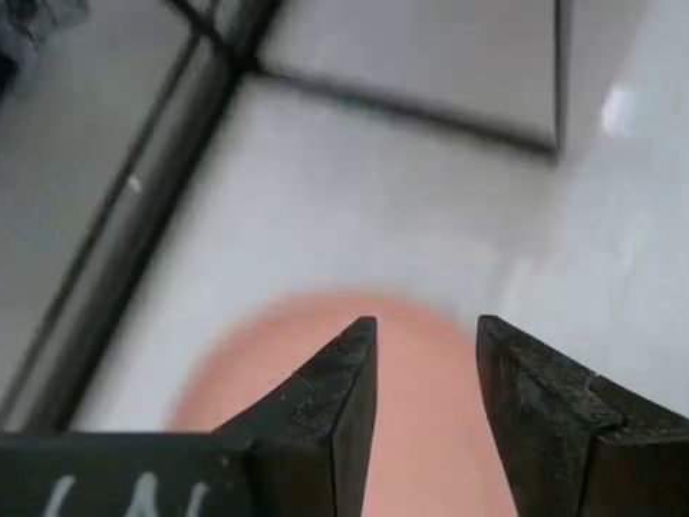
[request] how much deeper in the frame is the spot at (78, 145) than the spot at (330, 234)
[cm] Format: JSON
[reply] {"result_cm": 10.7}
[request] Which object lies further away from the lens, the salmon-pink plate at pixel (261, 358) or the spot at (316, 104)? Format: JSON
[reply] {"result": "spot at (316, 104)"}
[request] What is the distance between the camera and the spot at (523, 440) (cm)? Format: JSON
[reply] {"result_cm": 7.8}
